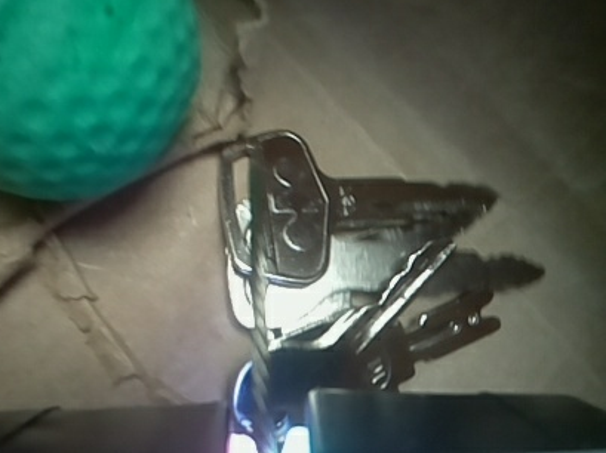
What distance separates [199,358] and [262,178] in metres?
0.034

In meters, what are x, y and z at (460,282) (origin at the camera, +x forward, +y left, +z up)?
(0.098, -0.031, -0.011)

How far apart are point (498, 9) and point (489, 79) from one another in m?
0.012

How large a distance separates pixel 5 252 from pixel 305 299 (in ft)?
0.171

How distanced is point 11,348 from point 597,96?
0.363 feet

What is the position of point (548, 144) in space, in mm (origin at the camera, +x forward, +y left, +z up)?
(97, -47, 16)

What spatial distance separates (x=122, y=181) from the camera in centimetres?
6.5

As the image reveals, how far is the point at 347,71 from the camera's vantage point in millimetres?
97

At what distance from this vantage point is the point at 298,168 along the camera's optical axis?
9.3cm

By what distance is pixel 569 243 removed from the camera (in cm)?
10.1

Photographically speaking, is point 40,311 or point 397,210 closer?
point 40,311

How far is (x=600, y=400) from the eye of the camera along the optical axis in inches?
4.01

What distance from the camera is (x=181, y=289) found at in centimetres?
8.3

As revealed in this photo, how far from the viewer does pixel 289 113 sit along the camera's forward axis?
0.094m

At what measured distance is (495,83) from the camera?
0.316 feet

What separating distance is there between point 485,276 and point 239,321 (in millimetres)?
50

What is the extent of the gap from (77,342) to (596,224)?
9.9cm

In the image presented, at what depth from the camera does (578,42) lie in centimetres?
8.9

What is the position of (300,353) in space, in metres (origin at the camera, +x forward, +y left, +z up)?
(0.089, 0.000, -0.023)

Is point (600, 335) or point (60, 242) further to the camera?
point (600, 335)
